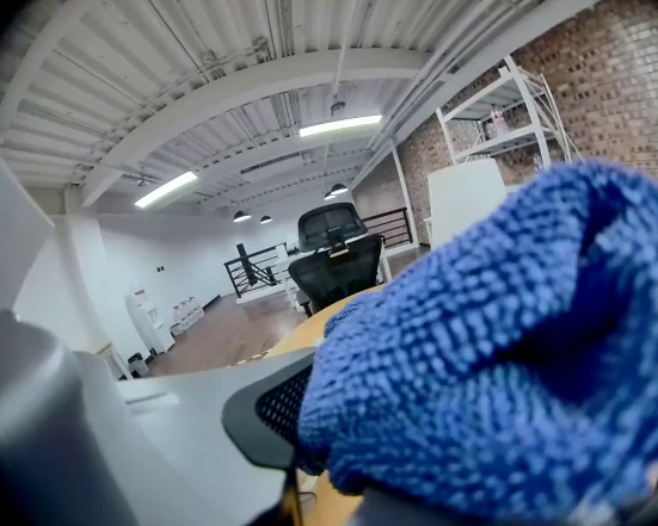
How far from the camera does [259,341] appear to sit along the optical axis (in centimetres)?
201.9

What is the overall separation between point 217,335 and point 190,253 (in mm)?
2739

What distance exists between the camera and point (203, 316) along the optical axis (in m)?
3.663

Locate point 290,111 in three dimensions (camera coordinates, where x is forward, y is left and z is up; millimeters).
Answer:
(2215, 625, 2255)

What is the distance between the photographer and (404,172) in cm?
329.2

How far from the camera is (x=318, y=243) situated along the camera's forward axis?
0.802m

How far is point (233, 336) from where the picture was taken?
2.328 m

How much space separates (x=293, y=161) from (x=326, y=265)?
11.303 ft

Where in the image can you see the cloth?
(515, 342)

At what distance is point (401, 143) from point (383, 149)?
635 millimetres

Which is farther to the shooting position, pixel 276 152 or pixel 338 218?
pixel 276 152

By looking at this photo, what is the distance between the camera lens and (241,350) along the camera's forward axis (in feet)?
6.366

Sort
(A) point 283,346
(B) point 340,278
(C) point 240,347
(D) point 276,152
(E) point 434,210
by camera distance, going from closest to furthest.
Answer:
(E) point 434,210 < (A) point 283,346 < (B) point 340,278 < (C) point 240,347 < (D) point 276,152

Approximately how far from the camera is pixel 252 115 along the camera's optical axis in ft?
6.685

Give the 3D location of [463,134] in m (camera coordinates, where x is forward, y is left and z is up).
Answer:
(1.611, -1.674, 1.660)

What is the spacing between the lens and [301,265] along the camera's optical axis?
33.51 inches

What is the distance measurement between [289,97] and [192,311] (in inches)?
174.61

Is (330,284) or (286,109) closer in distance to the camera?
(330,284)
